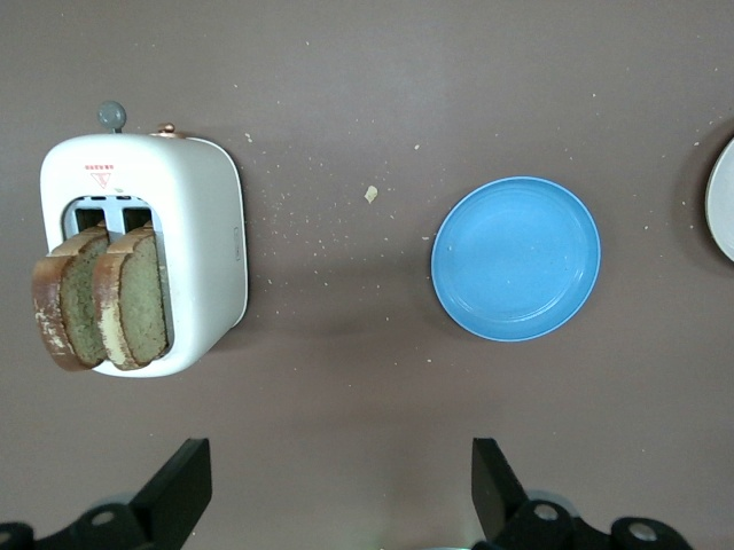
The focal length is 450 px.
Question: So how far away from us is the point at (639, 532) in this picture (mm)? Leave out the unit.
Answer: 94

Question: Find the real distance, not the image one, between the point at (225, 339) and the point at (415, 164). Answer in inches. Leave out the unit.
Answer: 12.9

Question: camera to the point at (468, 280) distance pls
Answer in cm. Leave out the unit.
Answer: 54.6

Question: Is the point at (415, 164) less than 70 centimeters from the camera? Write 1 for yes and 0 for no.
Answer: 1

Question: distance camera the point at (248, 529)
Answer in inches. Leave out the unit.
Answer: 25.7

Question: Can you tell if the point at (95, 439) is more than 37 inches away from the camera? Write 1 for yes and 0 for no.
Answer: 0

